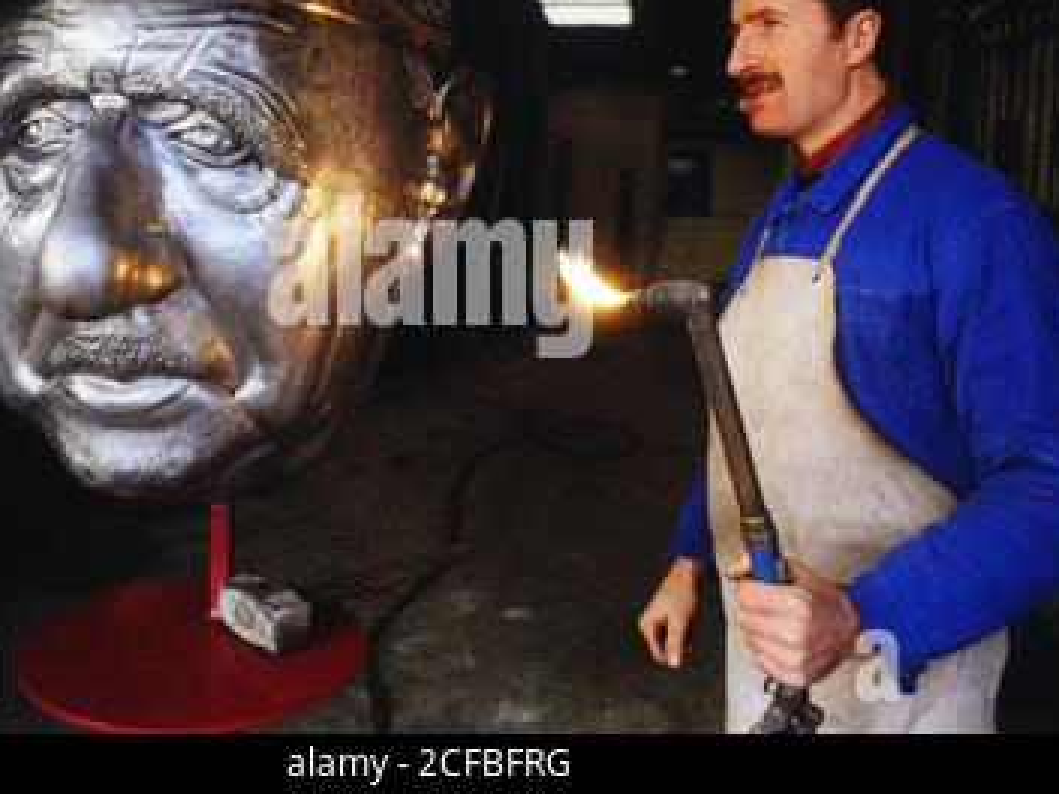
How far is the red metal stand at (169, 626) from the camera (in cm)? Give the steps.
Endpoints: (18, 678), (365, 637)
Physical span ~ 37.9 cm
Apparent span = sqrt((365 - 18)**2 + (678 - 637)**2) = 349 px
Focal length ~ 1000 px
Distance from the camera = focal length * physical span / apparent span = 1000 * 37.9 / 349 = 108.6 cm
